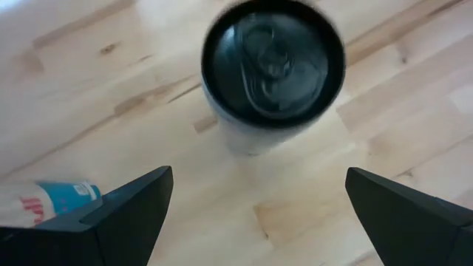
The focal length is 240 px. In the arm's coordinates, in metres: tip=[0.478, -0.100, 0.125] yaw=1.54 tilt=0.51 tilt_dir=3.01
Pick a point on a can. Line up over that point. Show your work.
Can: pixel (273, 58)
Going straight down, the gripper lands at: (242, 175)
Error right in the image ≈ 0.004 m
Error up in the image ≈ 0.050 m
Image right, in the arm's axes = (cos(yaw), sin(yaw)) = (cos(1.54), sin(1.54)) = (0.031, 1.000)
Image up, in the arm's axes = (-sin(yaw), cos(yaw)) = (-1.000, 0.031)
Move = error right × image right + error up × image up = 0.004 × (0.031, 1.000) + 0.050 × (-1.000, 0.031) = (-0.050, 0.006) m
Goal = tip + move = (0.478, -0.100) + (-0.050, 0.006) = (0.428, -0.094) m
Length of the move = √((-0.050)² + 0.006²) = 0.050 m
Already lined up (within 0.02 m)? 0.050 ≥ 0.02, so no
